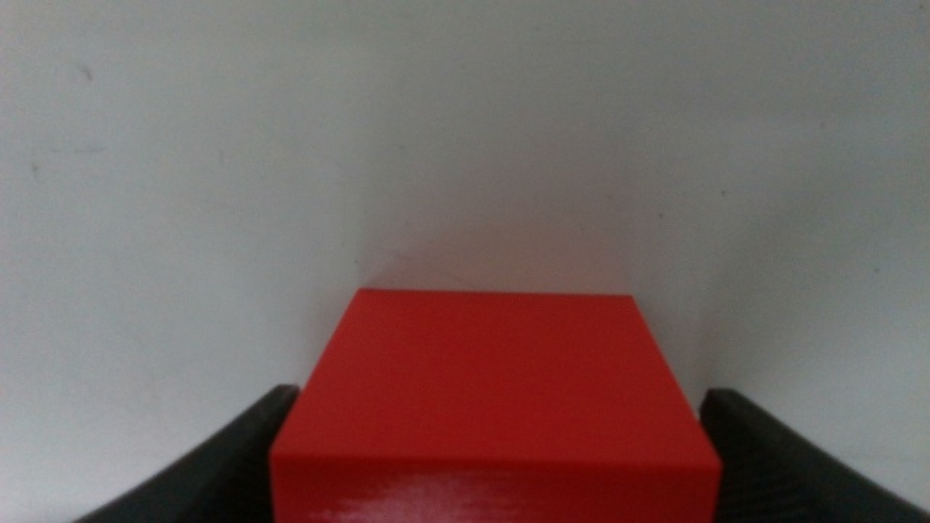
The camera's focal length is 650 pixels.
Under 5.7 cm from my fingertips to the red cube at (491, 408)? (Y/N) Y
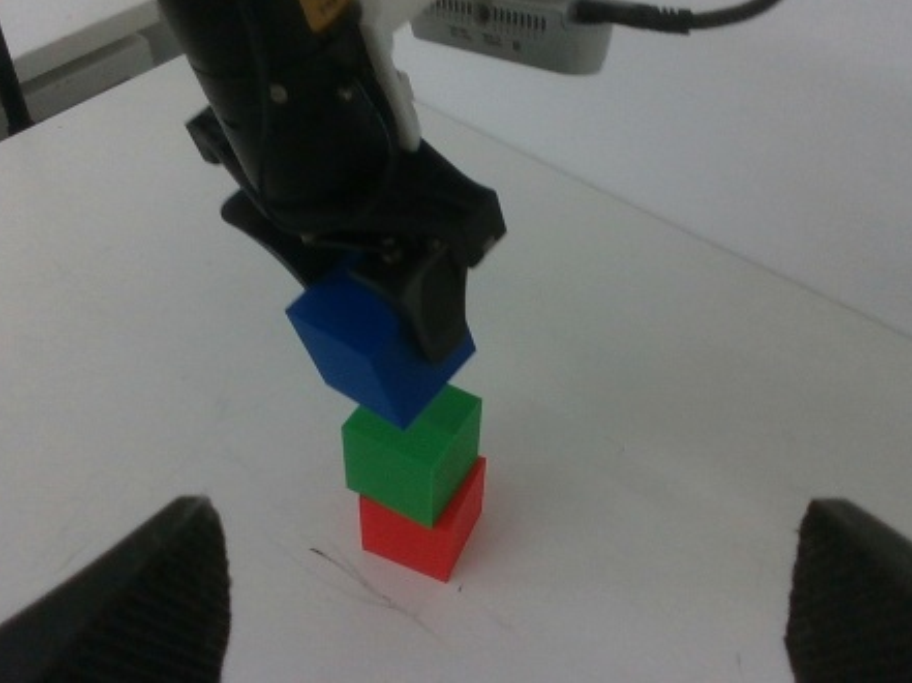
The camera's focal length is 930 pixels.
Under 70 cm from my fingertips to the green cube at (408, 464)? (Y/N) Y
